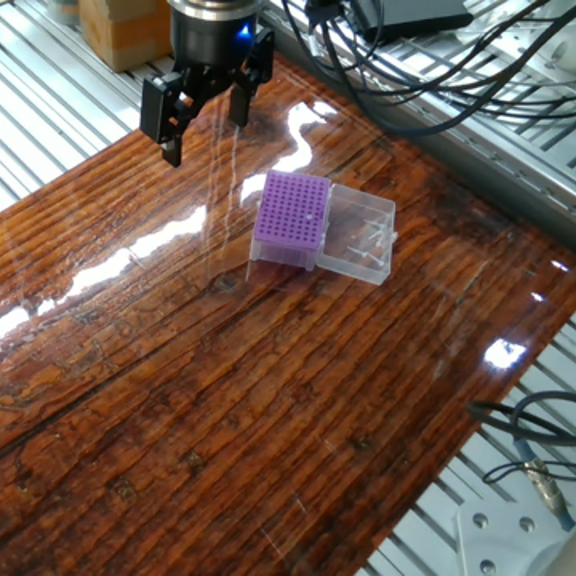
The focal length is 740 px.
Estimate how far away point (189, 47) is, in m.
0.624
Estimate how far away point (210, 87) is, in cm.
66.1
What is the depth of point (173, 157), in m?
0.712
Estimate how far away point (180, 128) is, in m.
0.681
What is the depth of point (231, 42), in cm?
61.6
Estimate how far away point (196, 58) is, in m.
0.630
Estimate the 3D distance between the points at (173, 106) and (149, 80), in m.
0.045
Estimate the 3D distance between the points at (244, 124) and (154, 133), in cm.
12.5
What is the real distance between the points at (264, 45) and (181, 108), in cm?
10.1
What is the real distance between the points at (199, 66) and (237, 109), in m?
0.111
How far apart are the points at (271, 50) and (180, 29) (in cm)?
11.8
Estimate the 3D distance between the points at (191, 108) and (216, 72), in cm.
4.0
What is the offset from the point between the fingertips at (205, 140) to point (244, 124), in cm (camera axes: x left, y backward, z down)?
-3.9, -0.9, -1.8
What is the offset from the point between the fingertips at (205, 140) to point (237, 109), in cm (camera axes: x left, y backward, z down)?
-3.2, -0.5, -3.2
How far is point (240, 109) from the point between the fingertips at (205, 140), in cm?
4.7
